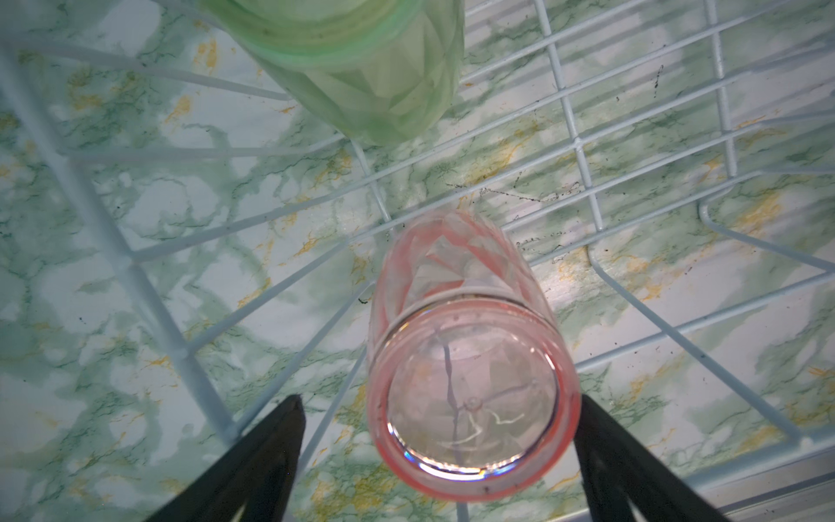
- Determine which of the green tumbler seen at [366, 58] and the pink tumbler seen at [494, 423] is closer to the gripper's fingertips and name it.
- The pink tumbler.
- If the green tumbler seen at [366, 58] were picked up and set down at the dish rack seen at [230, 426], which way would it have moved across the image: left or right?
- Left.
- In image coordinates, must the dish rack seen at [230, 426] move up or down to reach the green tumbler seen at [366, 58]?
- Up.
